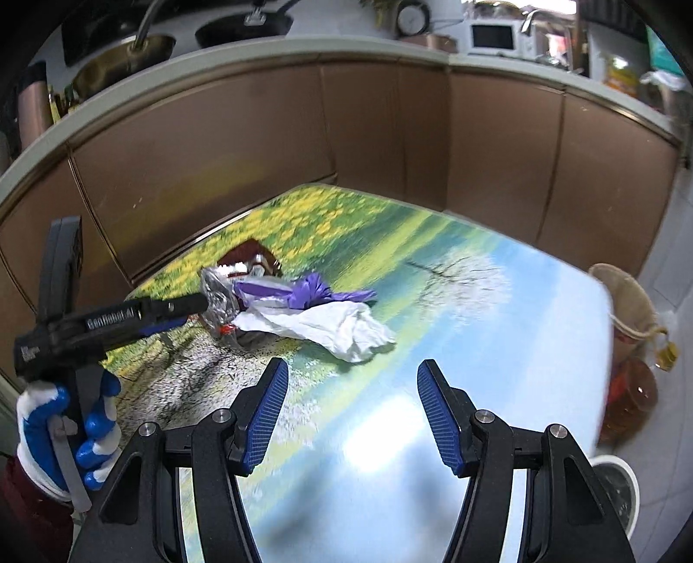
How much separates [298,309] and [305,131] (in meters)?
0.50

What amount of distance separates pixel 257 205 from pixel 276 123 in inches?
7.66

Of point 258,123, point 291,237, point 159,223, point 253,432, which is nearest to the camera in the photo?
point 253,432

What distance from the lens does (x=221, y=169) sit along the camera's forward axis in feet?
1.51

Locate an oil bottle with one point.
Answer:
[633,394]

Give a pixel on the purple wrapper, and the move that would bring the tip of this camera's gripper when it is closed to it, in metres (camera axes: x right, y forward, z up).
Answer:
(303,290), offset (-0.046, 0.117, 0.041)

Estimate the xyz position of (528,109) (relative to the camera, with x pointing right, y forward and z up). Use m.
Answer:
(0.592, 0.591, 0.627)

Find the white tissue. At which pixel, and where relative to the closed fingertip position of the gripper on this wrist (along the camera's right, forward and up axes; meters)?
(338, 327), offset (-0.013, 0.090, 0.010)

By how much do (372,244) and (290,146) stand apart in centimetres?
38.3

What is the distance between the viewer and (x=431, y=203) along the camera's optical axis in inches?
41.22

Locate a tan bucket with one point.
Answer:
(620, 299)

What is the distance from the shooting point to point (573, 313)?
21.6 centimetres

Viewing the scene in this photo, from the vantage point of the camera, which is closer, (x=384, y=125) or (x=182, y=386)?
(x=182, y=386)

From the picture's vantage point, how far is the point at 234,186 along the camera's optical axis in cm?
50.2

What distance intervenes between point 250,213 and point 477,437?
503 millimetres

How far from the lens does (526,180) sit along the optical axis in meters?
0.76

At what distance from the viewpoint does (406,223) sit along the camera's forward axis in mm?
367

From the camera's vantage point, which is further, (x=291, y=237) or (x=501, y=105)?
(x=501, y=105)

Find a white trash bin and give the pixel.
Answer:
(620, 490)

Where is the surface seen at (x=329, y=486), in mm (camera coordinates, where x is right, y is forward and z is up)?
(-15, 146, -129)

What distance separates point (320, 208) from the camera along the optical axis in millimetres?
434

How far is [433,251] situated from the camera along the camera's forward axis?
1.027ft
